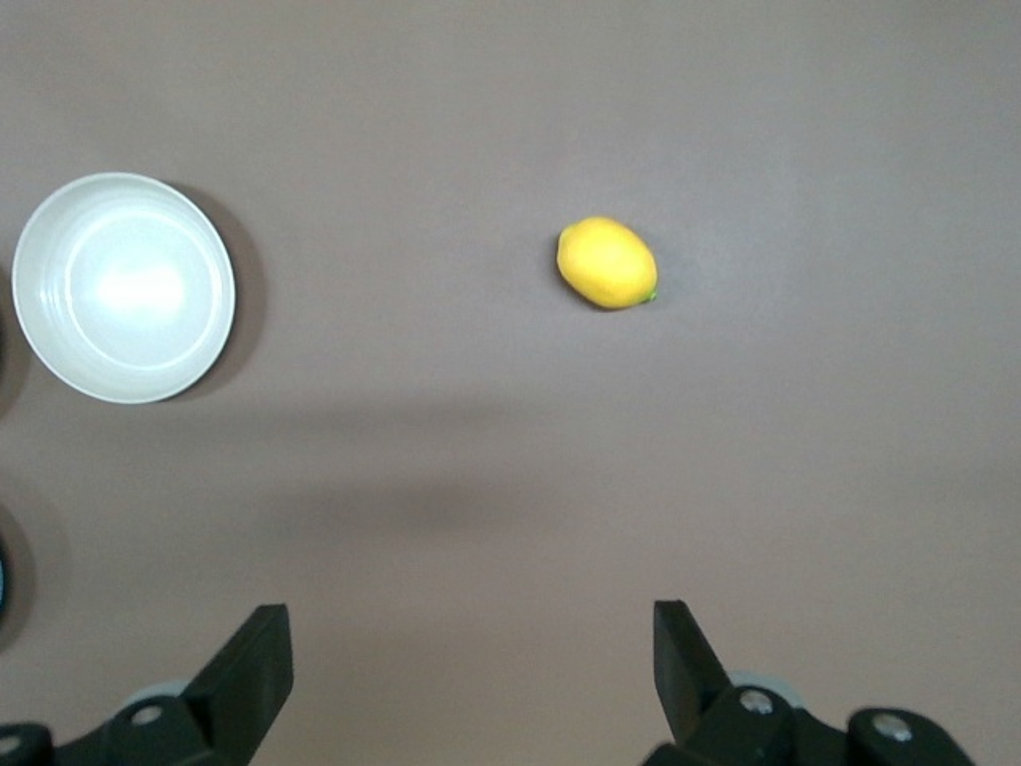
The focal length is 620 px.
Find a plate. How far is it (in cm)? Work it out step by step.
Location: (122, 278)
Edges: (124, 173), (124, 402)
Apparent size = 402 − 173 = 229 px
True size ≈ 20.1 cm
Distance = focal length × true size ÷ apparent size = 620 × 20.1 ÷ 229 = 54.4 cm
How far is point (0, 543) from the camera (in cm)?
59.5
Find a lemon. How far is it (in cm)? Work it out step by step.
Location: (603, 259)
Edges: (557, 263), (654, 263)
Apparent size = 654 − 557 = 97 px
True size ≈ 7.8 cm
Distance = focal length × true size ÷ apparent size = 620 × 7.8 ÷ 97 = 49.9 cm
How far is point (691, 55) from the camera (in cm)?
50.6
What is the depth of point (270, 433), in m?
0.566
